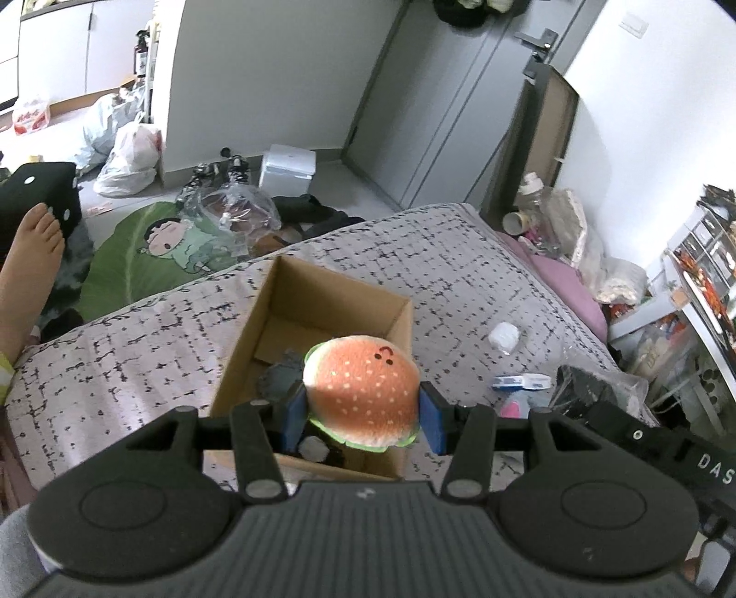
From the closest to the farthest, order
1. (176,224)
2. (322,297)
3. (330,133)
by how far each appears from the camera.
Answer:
(322,297), (176,224), (330,133)

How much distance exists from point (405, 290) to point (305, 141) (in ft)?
3.994

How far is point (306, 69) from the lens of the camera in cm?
110.9

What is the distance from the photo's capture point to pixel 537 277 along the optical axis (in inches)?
25.52

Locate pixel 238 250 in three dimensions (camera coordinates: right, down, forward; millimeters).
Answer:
(-395, -180, 1017)

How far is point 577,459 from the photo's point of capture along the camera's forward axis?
61 millimetres

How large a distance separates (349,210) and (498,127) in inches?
27.16

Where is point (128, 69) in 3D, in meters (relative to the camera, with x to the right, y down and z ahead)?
(-1.410, -1.421, 1.298)

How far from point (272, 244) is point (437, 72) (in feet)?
3.072

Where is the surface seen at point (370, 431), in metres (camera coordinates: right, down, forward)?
(0.003, 0.048, 0.127)

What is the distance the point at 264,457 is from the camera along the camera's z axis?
0.231ft

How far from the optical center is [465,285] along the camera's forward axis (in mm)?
552

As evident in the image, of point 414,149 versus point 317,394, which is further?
point 414,149

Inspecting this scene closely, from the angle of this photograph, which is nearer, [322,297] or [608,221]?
[322,297]

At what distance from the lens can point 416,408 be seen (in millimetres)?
131

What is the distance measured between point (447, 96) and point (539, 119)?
61.4cm

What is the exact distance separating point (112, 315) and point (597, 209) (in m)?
1.234

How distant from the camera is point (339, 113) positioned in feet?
4.621

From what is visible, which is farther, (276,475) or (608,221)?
(608,221)

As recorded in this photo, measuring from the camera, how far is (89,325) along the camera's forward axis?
29.8 cm

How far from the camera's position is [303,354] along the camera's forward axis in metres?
0.375

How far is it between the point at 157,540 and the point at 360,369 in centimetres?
9.8

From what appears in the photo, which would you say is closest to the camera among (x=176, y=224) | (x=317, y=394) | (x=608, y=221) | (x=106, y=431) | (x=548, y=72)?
(x=317, y=394)
